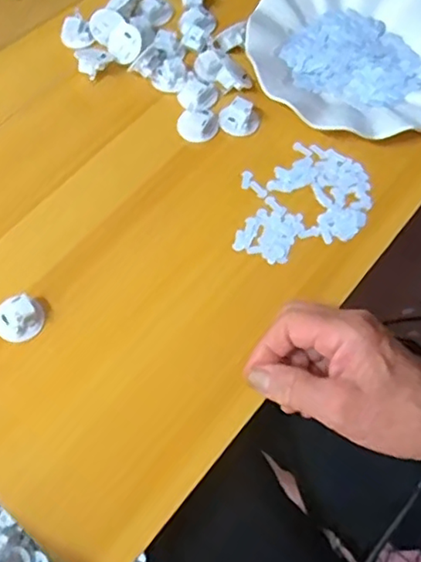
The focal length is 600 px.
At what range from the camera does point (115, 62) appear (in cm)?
50.3

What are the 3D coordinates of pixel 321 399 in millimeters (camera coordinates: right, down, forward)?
(62, 66, 350)

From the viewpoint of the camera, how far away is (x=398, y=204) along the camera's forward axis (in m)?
0.472

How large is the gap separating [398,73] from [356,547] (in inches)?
15.12

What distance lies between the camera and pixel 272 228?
456 mm

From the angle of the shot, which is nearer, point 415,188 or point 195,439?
point 195,439

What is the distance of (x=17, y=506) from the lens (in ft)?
1.219

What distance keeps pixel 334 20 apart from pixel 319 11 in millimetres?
21

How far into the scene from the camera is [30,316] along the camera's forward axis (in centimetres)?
40.7

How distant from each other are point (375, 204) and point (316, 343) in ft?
0.523

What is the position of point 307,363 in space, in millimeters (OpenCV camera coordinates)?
(62, 52, 396)

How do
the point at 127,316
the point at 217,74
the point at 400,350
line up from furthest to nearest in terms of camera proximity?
1. the point at 217,74
2. the point at 127,316
3. the point at 400,350

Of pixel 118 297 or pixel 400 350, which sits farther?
pixel 118 297

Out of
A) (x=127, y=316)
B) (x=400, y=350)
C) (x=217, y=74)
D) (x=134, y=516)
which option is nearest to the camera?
(x=400, y=350)

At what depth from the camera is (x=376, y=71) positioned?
513mm

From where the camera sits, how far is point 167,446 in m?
0.419

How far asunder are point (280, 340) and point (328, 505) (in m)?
0.180

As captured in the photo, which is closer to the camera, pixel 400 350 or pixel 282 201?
pixel 400 350

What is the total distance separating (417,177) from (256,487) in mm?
273

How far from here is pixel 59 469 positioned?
1.273ft

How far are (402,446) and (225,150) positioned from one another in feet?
0.843

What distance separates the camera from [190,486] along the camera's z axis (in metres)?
0.414

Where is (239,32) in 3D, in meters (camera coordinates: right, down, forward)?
(0.026, -0.215, 0.507)
